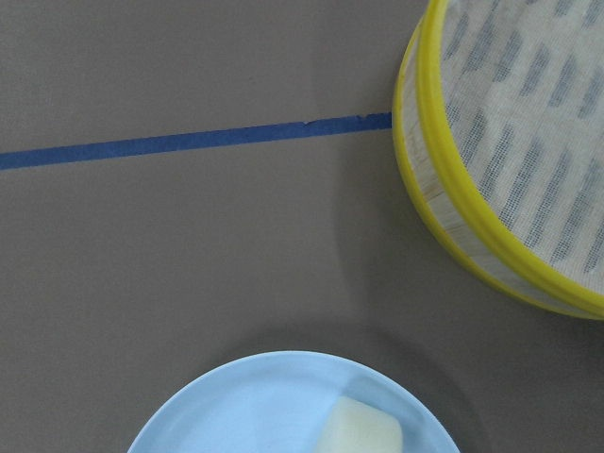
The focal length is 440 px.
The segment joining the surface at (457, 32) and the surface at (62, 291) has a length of 10.1 inches.
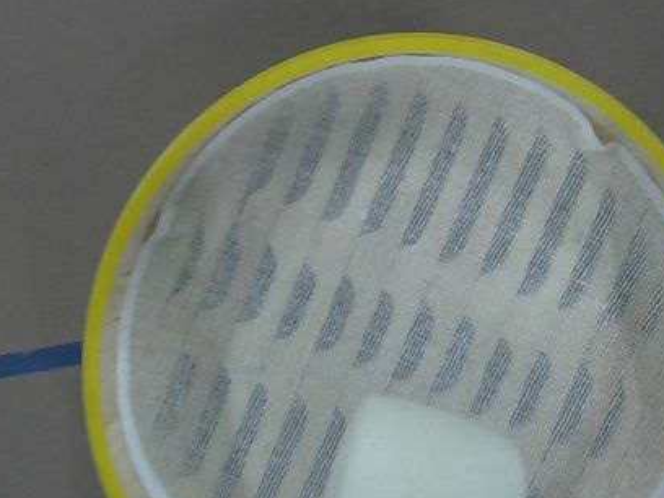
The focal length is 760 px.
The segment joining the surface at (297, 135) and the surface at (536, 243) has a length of 3.6 inches.
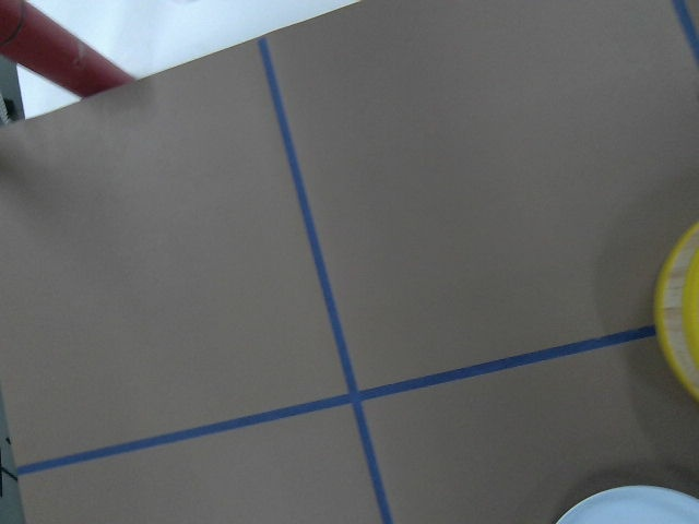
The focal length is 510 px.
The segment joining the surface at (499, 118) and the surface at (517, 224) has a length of 4.1 inches.
